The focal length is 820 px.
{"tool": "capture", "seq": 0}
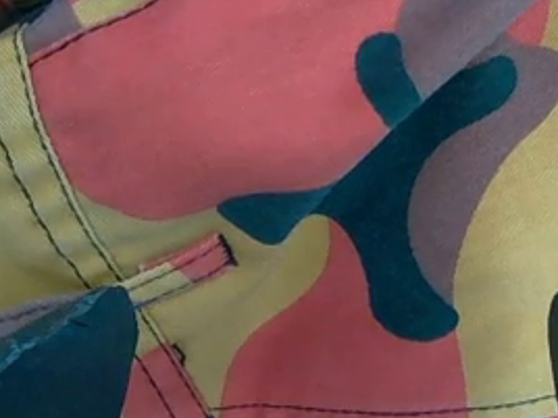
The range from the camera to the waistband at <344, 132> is 6.0 inches.
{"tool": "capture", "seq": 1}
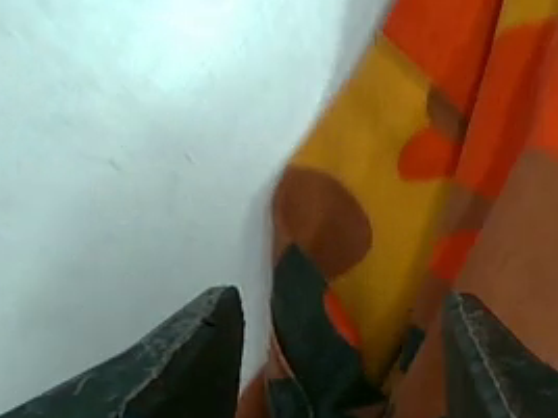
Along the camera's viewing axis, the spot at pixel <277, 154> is 8.7 inches out.
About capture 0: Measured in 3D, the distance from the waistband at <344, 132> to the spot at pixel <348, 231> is 1.2 inches.
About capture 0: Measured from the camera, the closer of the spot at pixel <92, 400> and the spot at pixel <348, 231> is the spot at pixel <92, 400>.
